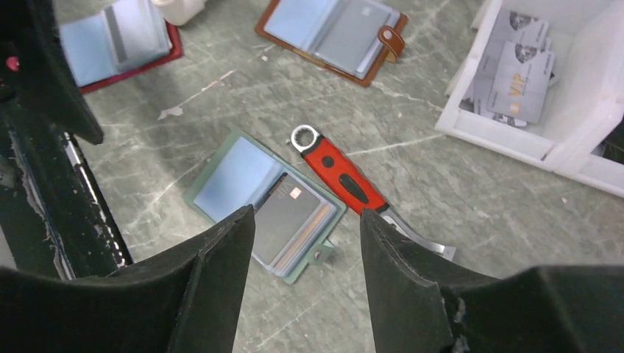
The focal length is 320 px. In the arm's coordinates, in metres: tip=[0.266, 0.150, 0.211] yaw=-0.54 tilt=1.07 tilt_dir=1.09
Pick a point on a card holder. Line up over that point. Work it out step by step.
Card holder: at (388, 33)
Where the gripper would land: (333, 228)
Error right in the image ≈ 0.065 m
Error up in the image ≈ 0.210 m
Image right, in the arm's axes = (cos(yaw), sin(yaw)) = (cos(-0.54), sin(-0.54)) = (0.858, -0.514)
Image up, in the arm's axes = (-sin(yaw), cos(yaw)) = (0.514, 0.858)
Move = error right * image right + error up * image up = 0.065 * (0.858, -0.514) + 0.210 * (0.514, 0.858) = (0.164, 0.147) m
Target = tip + move = (0.266, 0.150) + (0.164, 0.147) = (0.430, 0.297) m
Distance to move = sqrt(0.164^2 + 0.147^2) = 0.220 m
Already lined up (within 0.02 m)? 0.220 >= 0.02, so no
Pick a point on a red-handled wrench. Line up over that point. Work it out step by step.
Red-handled wrench: at (330, 163)
Where the gripper would land: (333, 228)
Error right in the image ≈ -0.002 m
Error up in the image ≈ 0.069 m
Image right, in the arm's axes = (cos(yaw), sin(yaw)) = (cos(-0.54), sin(-0.54)) = (0.858, -0.514)
Image up, in the arm's axes = (-sin(yaw), cos(yaw)) = (0.514, 0.858)
Move = error right * image right + error up * image up = -0.002 * (0.858, -0.514) + 0.069 * (0.514, 0.858) = (0.034, 0.060) m
Target = tip + move = (0.266, 0.150) + (0.034, 0.060) = (0.300, 0.210) m
Distance to move = sqrt(0.034^2 + 0.060^2) = 0.069 m
Already lined up (within 0.02 m)? 0.069 >= 0.02, so no
